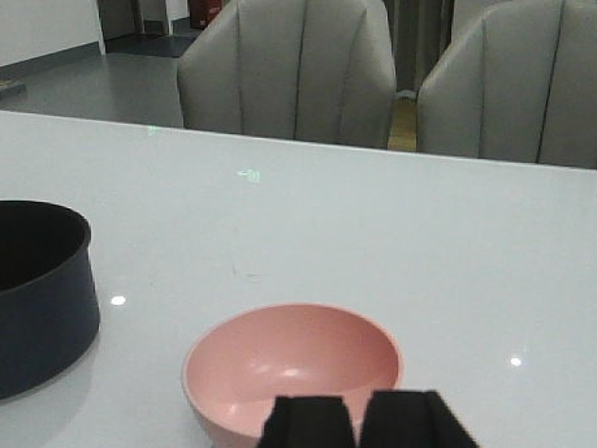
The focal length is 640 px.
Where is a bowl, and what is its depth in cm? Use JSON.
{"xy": [295, 349], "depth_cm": 44.8}
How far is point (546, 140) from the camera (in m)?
1.221
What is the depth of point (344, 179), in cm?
81.8
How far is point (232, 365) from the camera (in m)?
0.421
